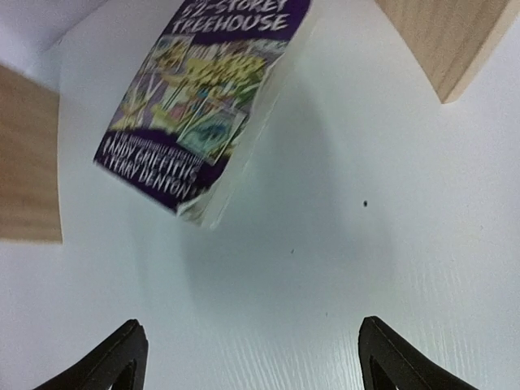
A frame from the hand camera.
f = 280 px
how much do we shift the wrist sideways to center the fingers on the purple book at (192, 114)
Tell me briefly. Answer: Roughly 43 millimeters left.
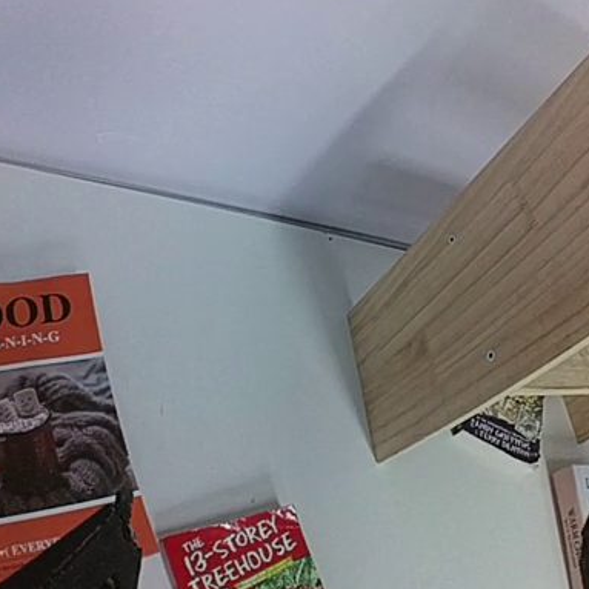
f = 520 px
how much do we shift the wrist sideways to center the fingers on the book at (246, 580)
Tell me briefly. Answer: Roughly 105 millimeters left.
